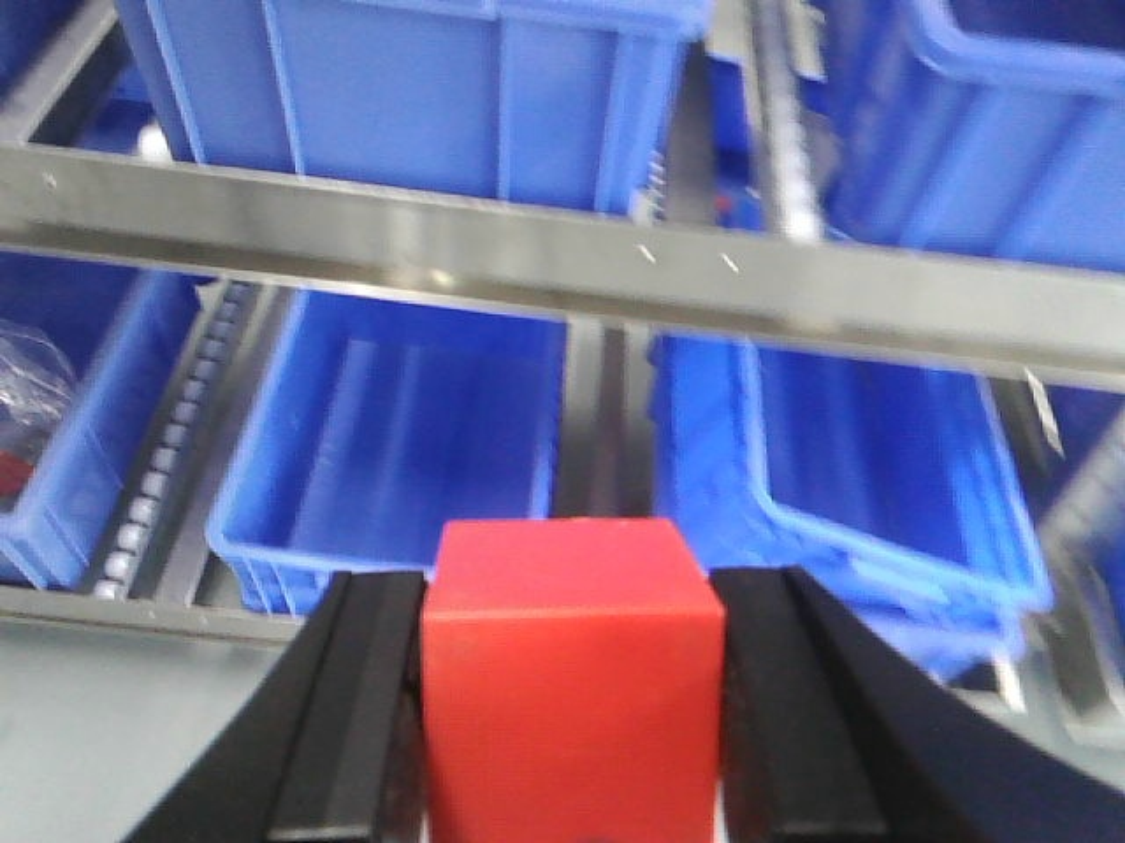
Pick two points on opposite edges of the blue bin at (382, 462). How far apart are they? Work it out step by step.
Physical size ≈ 32.9 cm
Edges: (239, 446), (551, 483)
Size in pixels = √((551 − 239)² + (483 − 446)²) = 314 px
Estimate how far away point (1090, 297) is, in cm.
62.4
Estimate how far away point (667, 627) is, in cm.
9.6
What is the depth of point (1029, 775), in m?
0.07
